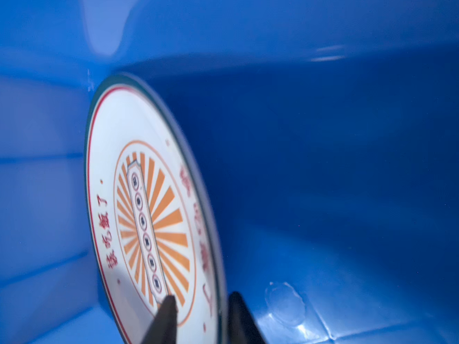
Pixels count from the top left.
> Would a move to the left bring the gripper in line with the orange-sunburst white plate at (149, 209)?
Yes.
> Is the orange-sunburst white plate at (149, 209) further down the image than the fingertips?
No.
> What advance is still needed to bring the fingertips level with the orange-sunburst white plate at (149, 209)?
Around 2.6in.
